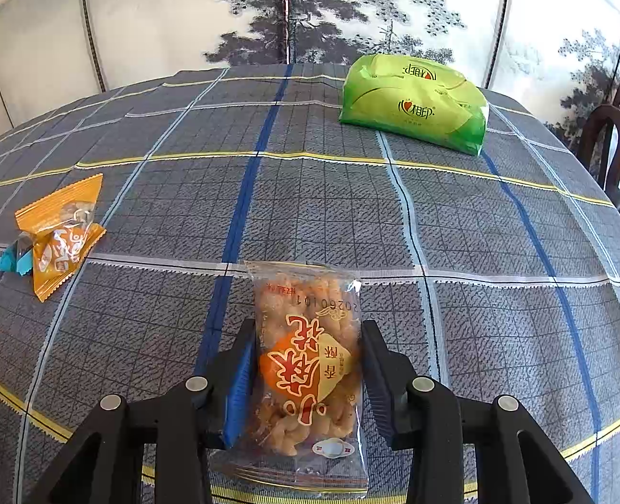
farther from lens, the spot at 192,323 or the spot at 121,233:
The spot at 121,233
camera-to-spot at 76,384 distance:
103 mm
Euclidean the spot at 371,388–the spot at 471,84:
276 mm
